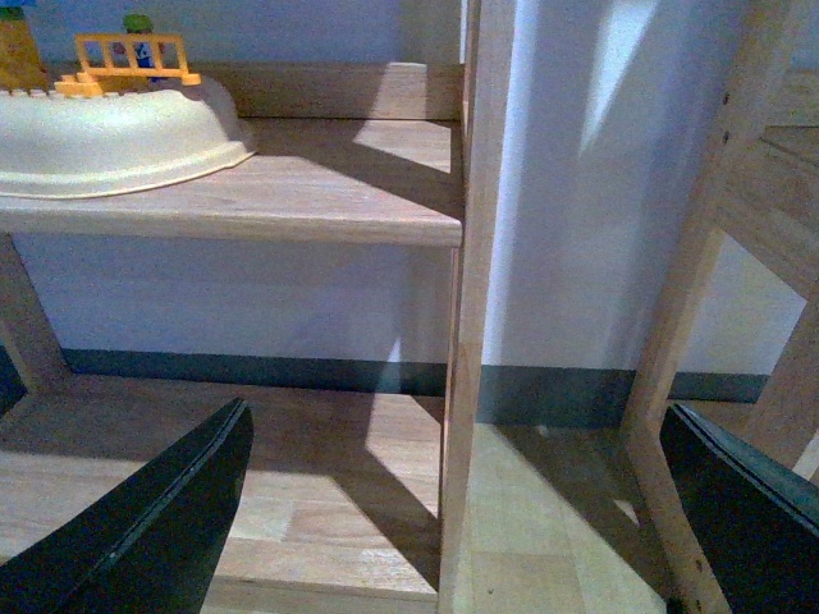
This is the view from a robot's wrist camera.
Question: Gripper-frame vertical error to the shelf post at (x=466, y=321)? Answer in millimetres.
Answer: 102 down

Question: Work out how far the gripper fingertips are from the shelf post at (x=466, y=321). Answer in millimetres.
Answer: 236

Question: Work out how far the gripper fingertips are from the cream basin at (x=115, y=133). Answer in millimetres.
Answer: 332

